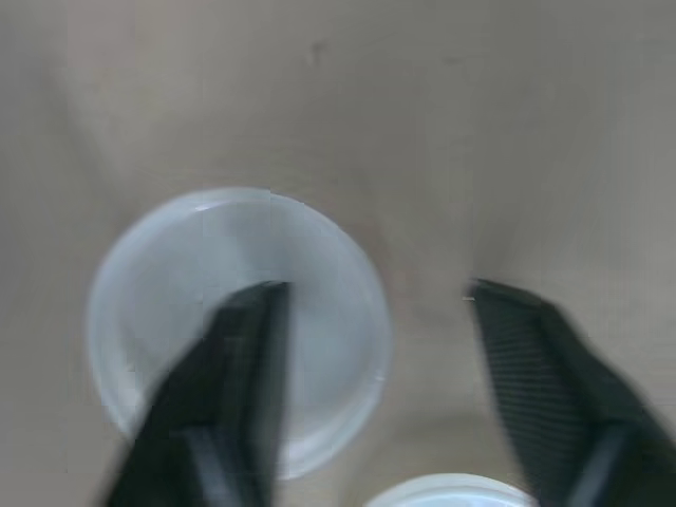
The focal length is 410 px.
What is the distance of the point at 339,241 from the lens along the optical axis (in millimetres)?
97

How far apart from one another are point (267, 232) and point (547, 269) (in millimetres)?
66

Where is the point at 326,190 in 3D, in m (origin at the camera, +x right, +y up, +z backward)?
(-0.003, 0.015, -0.097)

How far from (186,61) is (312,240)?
5.3cm

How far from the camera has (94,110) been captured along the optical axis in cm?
10.1

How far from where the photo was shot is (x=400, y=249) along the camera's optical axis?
9.7cm

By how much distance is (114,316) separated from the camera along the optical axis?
101mm

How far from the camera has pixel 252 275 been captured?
0.099m

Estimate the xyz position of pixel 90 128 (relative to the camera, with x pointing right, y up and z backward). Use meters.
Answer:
(-0.062, 0.031, -0.101)

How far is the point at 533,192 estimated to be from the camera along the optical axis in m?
0.096

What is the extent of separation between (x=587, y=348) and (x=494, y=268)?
0.030 m

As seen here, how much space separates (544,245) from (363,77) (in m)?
0.057

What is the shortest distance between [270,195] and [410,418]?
62 mm

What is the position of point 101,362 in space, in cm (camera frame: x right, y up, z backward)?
(-5.9, -2.7, -10.2)

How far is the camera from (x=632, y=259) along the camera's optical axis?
9.6 cm

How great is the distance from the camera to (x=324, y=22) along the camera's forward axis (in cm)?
9.6

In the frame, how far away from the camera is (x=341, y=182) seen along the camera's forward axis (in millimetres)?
97

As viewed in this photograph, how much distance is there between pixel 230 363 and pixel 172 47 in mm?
79
